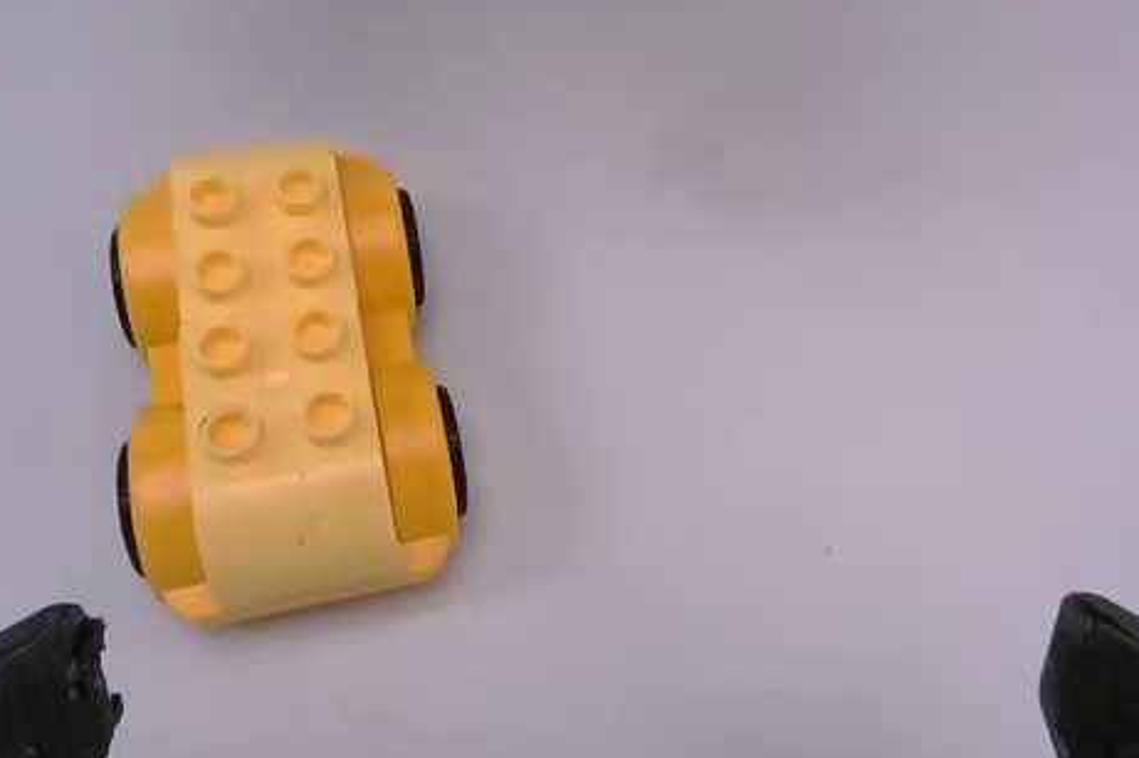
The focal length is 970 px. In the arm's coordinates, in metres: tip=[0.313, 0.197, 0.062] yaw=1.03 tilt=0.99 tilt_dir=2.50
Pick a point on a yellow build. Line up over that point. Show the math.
Yellow build: at (287, 475)
Going straight down, the gripper lands at: (501, 753)
Gap right in the image ≈ -0.039 m
Gap up in the image ≈ 0.038 m
Image right, in the arm's axes = (cos(yaw), sin(yaw)) = (cos(1.03), sin(1.03)) = (0.515, 0.857)
Image up, in the arm's axes = (-sin(yaw), cos(yaw)) = (-0.857, 0.515)
Move = gap right × image right + gap up × image up = -0.039 × (0.515, 0.857) + 0.038 × (-0.857, 0.515) = (-0.053, -0.014) m
New position = tip + move = (0.313, 0.197) + (-0.053, -0.014) = (0.260, 0.183) m
Distance to move = √((-0.053)² + (-0.014)²) = 0.055 m
Lined up before moving (within 0.02 m)? 0.055 ≥ 0.02, so no
